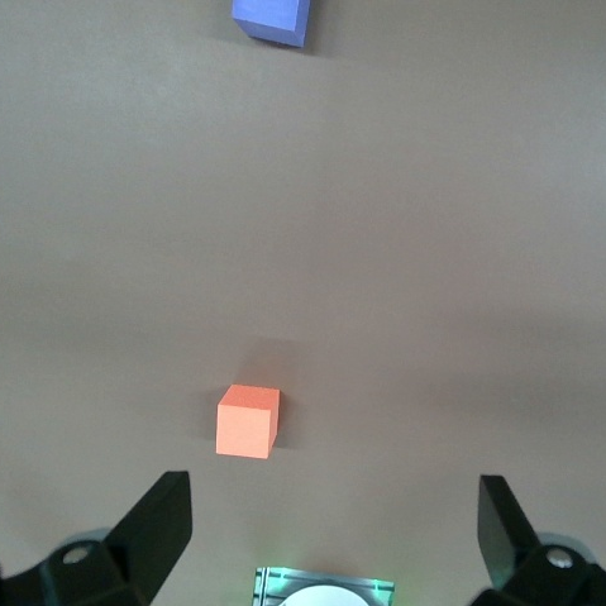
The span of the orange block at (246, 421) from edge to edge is 0.069 meters.
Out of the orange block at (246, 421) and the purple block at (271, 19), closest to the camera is the purple block.
